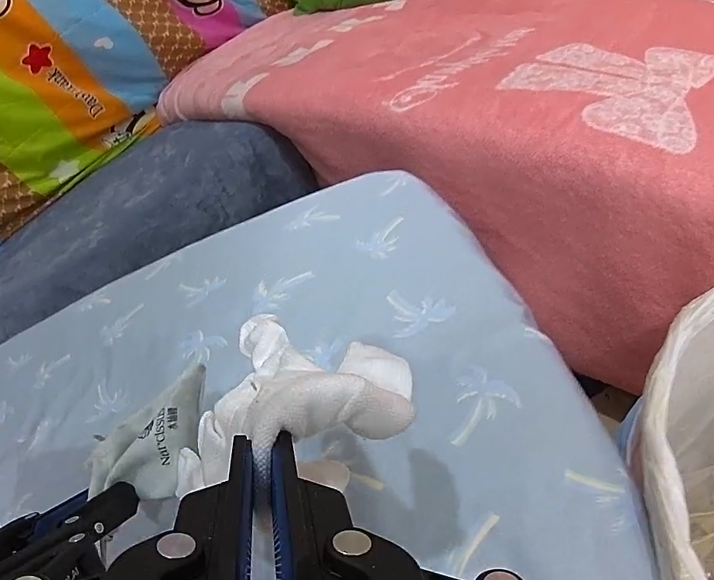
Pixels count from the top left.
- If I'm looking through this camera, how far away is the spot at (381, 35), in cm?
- 72.5 centimetres.
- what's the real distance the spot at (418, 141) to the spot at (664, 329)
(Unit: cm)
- 29.3 centimetres.
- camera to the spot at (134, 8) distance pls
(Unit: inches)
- 32.1 inches.
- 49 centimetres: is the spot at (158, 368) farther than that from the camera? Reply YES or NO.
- NO.
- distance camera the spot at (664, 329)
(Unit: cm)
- 34.1 centimetres.
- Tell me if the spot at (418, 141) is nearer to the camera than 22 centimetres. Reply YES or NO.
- NO.
